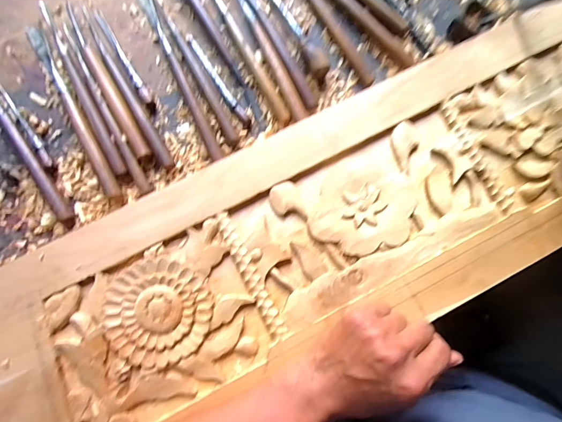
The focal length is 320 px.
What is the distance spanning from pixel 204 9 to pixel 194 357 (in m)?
0.422

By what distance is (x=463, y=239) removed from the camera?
34.4cm

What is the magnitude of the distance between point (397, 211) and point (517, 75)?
0.741ft

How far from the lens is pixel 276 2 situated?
1.435 feet

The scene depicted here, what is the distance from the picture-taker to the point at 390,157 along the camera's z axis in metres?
0.365

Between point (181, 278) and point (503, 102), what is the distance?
414mm

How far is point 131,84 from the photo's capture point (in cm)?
42.3

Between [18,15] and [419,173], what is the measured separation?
545 mm

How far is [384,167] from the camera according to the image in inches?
14.21

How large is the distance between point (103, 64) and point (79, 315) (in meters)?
0.305

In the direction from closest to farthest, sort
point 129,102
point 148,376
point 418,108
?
point 148,376 → point 418,108 → point 129,102

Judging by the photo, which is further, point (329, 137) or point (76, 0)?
point (76, 0)

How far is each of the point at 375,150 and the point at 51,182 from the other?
1.278ft

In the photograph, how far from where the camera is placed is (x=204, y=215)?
35.0 cm

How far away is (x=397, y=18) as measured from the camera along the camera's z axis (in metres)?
0.432

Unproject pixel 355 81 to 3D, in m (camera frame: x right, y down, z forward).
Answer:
(0.099, -0.170, 0.431)

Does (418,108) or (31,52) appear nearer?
(418,108)

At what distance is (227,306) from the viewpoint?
13.25 inches

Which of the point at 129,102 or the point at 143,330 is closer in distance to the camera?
the point at 143,330

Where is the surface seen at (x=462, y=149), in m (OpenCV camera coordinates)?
(0.205, -0.069, 0.361)

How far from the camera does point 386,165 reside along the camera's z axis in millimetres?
362

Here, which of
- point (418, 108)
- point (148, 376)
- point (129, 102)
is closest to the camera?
point (148, 376)

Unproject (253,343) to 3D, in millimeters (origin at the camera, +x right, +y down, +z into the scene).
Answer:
(-28, 137, 332)
